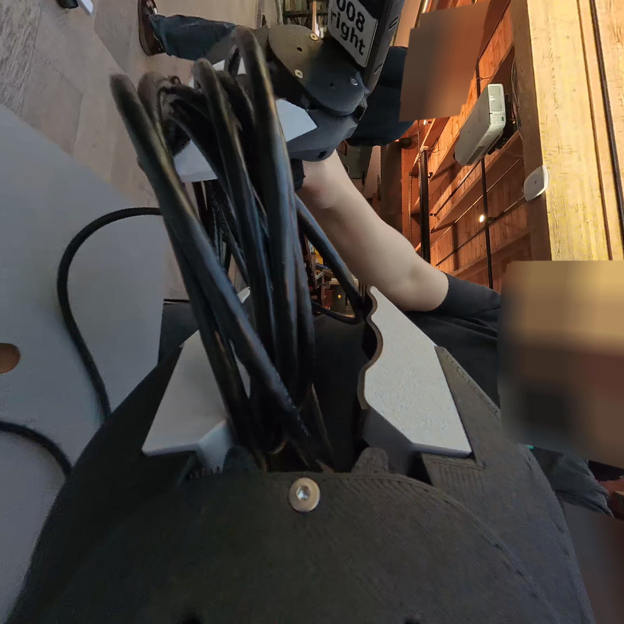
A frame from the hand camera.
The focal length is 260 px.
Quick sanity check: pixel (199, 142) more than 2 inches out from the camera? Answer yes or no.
yes
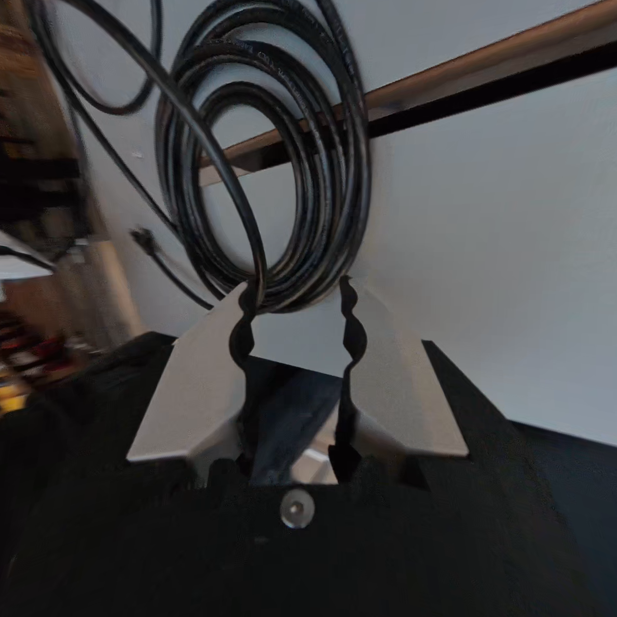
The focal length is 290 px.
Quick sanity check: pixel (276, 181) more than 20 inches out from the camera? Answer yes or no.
no
